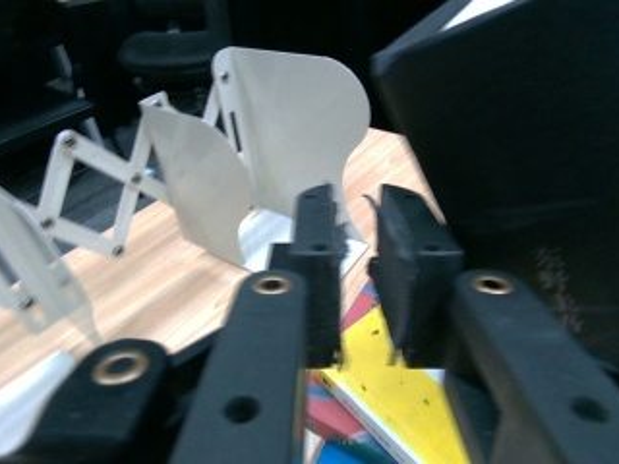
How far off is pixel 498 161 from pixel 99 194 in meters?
2.023

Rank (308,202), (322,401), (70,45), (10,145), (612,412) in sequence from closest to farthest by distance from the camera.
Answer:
1. (612,412)
2. (308,202)
3. (322,401)
4. (10,145)
5. (70,45)

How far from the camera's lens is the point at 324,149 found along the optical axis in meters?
0.369

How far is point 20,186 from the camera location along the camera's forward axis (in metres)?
1.727

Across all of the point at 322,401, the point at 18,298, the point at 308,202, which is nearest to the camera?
the point at 308,202

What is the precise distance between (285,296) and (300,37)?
146.7 cm

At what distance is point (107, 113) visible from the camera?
1974 mm

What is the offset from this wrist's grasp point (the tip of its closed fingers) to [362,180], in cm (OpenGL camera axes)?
(4.9, 6.3, -39.0)

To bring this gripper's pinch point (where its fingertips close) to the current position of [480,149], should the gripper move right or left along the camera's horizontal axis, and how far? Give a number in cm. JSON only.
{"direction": "right", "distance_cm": 2.1}

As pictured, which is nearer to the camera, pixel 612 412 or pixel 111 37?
pixel 612 412

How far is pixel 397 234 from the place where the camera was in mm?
91

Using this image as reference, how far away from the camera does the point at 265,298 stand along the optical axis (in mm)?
69

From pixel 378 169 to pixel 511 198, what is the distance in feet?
1.442

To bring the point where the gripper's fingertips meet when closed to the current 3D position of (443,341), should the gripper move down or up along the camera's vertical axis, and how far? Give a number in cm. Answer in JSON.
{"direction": "down", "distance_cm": 2.0}

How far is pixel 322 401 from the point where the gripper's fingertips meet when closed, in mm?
149

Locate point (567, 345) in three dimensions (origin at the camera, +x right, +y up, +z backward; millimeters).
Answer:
(36, -16, -57)

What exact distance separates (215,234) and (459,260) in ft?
0.996

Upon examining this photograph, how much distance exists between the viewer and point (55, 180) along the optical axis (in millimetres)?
298

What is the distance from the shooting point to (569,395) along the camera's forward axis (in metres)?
0.049

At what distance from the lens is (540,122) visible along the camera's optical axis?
0.078 metres

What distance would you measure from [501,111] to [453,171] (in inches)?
0.67

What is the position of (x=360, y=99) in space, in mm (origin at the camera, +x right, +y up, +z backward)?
(40, 101, -320)

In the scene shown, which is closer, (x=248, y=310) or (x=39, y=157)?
(x=248, y=310)

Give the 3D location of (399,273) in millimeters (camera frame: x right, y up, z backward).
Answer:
(19, -9, -88)

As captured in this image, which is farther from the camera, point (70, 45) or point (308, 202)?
point (70, 45)

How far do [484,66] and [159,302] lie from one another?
344 millimetres

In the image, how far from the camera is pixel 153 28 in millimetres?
2121
